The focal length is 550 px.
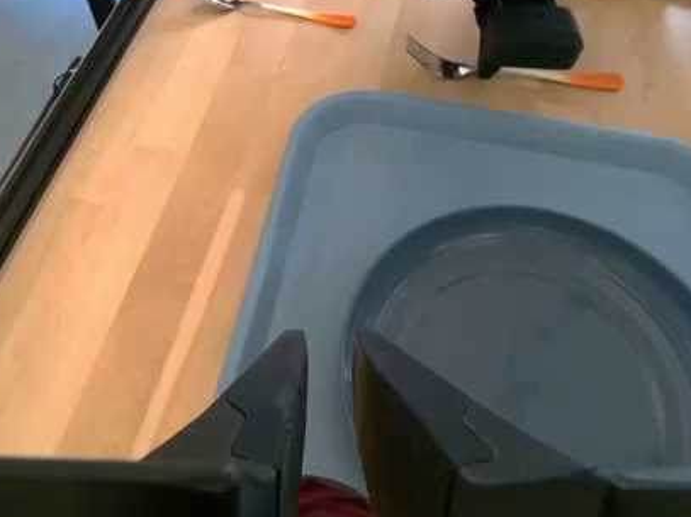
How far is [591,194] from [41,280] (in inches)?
17.41

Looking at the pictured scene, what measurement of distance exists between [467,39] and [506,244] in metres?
0.244

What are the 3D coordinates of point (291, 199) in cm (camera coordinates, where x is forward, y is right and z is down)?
(43.7, -4.5, -4.7)

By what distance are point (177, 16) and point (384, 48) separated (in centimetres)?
21.4

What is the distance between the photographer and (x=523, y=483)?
48 mm

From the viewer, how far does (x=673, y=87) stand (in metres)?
0.553

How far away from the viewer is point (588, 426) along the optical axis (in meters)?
0.381

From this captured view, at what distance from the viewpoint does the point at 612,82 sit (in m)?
0.546

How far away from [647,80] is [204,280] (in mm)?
456

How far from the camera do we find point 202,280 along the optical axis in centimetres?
40.5

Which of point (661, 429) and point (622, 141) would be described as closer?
point (661, 429)

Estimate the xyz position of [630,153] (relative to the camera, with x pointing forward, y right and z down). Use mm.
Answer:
(488, 235, -88)

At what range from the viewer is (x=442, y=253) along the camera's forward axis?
0.423 metres

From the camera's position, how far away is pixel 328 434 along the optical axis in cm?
36.0

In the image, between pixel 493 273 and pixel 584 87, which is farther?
pixel 584 87

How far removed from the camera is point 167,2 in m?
0.554
